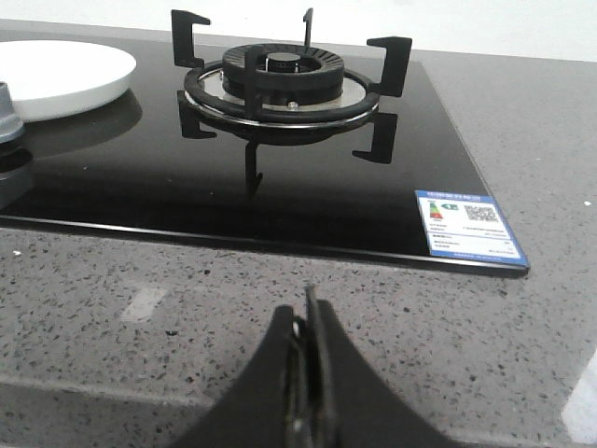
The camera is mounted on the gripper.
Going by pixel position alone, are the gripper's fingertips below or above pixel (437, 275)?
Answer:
The gripper's fingertips appear below pixel (437, 275) in the picture.
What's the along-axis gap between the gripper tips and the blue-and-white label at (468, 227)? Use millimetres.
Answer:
The blue-and-white label at (468, 227) is 131 mm ahead.
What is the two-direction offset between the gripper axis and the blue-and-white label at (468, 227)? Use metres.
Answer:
The gripper should go 0.089 m right and 0.023 m down.
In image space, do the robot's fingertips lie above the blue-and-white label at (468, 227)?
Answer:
No.
